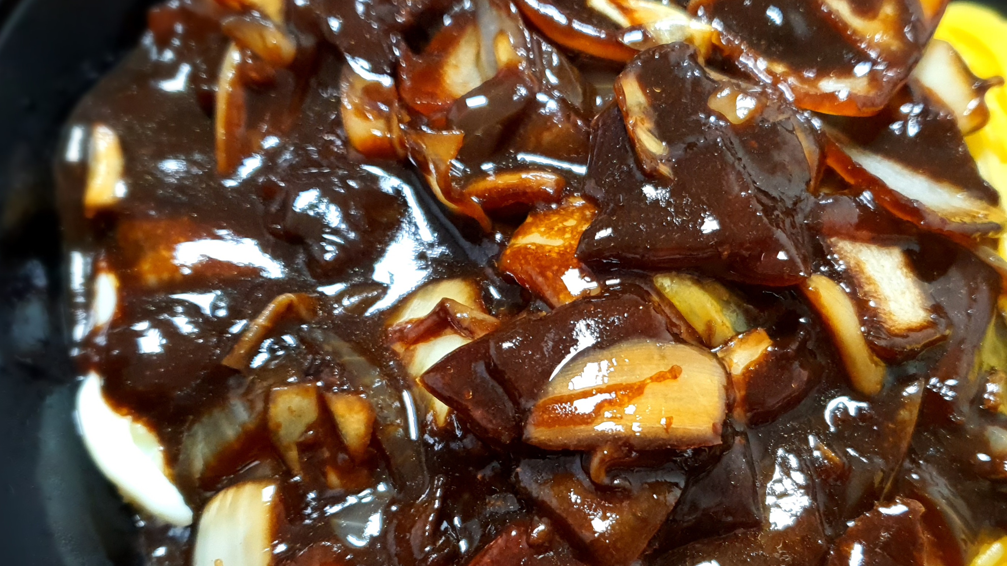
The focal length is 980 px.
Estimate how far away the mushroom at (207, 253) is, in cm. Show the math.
Edge pixels: (112, 262), (281, 263)
Physical span: about 2.4 cm
Span in the image = sqrt((281 - 112)^2 + (263 - 262)^2) = 169 px
Depth = focal length * physical span / span in the image = 980 * 2.4 / 169 = 13.9 cm
